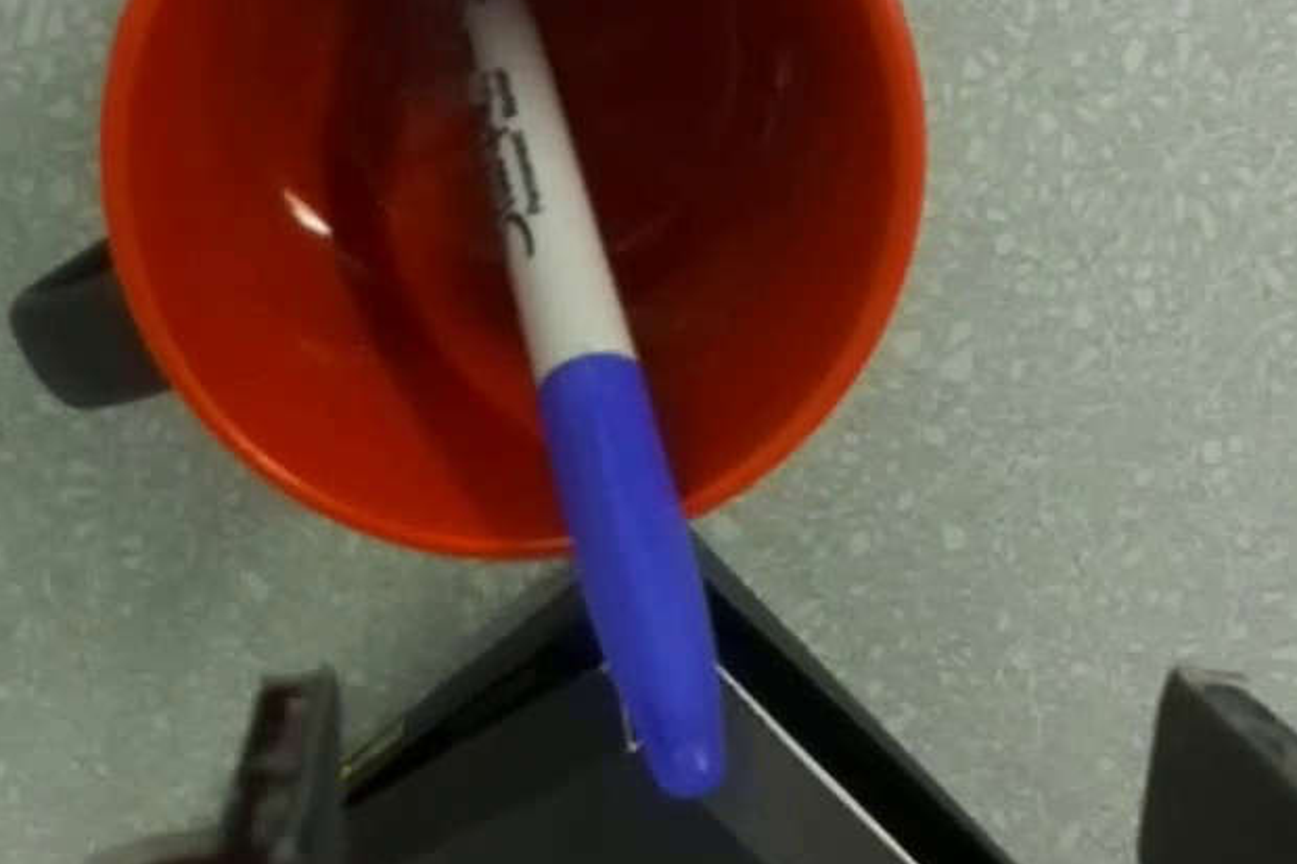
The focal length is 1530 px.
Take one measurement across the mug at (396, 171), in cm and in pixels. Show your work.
Actual span ≈ 8.8 cm
Edges: (101, 171), (925, 171)
Span in the image = 925 - 101 = 824 px
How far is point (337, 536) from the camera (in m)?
0.28
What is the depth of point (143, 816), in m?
0.32
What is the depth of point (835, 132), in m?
0.18
